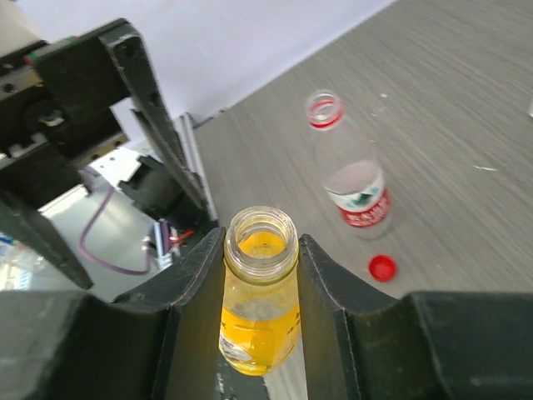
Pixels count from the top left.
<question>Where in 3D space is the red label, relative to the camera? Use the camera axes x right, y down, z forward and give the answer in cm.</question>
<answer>(11.7, 2.0, 37.5)</answer>
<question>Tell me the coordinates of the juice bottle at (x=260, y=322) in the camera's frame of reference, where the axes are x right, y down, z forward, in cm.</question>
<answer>(-0.4, 6.0, 15.7)</answer>
